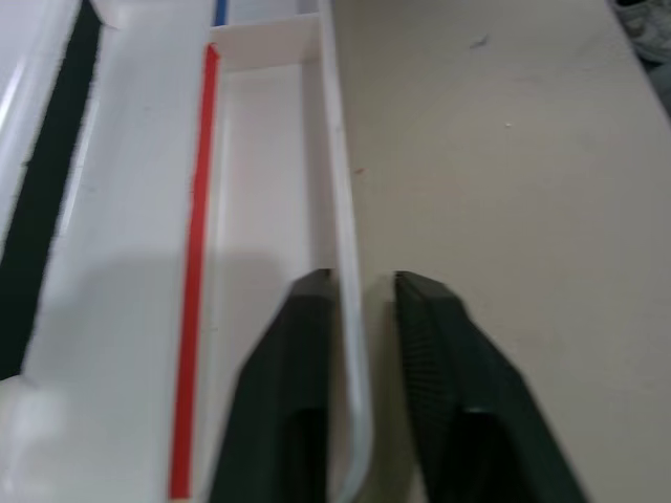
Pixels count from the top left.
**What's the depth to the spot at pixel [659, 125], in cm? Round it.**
12cm

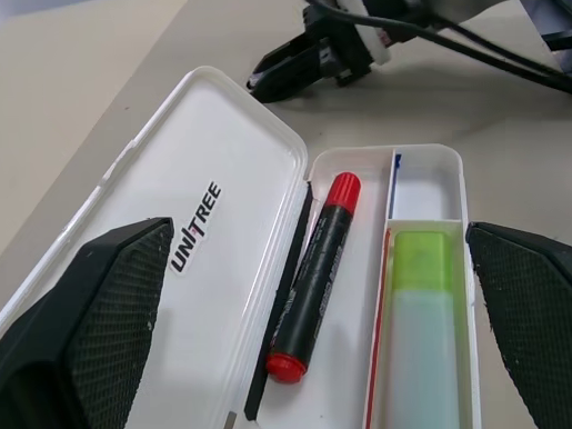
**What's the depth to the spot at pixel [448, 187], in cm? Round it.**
25cm

